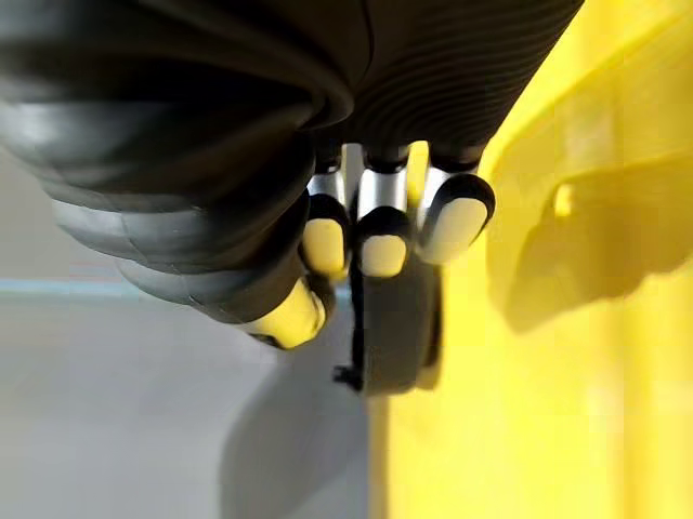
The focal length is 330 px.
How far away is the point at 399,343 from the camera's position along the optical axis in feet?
0.633

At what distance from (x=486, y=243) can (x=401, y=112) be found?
0.381 feet

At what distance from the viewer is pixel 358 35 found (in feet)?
0.176

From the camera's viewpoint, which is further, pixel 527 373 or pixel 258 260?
pixel 527 373

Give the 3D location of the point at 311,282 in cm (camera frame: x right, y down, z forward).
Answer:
(-0.9, 0.3, 10.7)

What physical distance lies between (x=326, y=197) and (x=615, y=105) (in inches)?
4.06

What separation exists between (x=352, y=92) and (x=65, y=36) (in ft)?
0.147

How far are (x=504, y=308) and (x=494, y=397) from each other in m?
0.045

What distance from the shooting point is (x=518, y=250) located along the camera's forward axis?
0.147 metres

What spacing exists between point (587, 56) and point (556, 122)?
0.89 inches

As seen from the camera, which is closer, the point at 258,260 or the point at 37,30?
the point at 37,30

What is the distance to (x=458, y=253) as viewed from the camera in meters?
0.107

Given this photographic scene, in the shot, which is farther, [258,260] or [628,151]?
[628,151]

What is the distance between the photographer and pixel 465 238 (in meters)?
0.101

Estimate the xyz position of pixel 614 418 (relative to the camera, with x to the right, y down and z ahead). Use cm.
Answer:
(8.6, 4.5, 10.1)

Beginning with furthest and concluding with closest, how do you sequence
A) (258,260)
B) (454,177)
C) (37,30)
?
(454,177)
(258,260)
(37,30)

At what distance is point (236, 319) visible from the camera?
0.243ft

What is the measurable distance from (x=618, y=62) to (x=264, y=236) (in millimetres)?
135

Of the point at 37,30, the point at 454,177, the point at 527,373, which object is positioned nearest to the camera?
the point at 37,30

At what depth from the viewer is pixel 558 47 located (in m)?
0.122

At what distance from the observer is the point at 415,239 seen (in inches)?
4.36

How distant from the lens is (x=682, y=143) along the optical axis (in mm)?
94

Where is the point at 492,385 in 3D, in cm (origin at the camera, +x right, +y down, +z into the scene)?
(7.7, 5.6, 16.4)
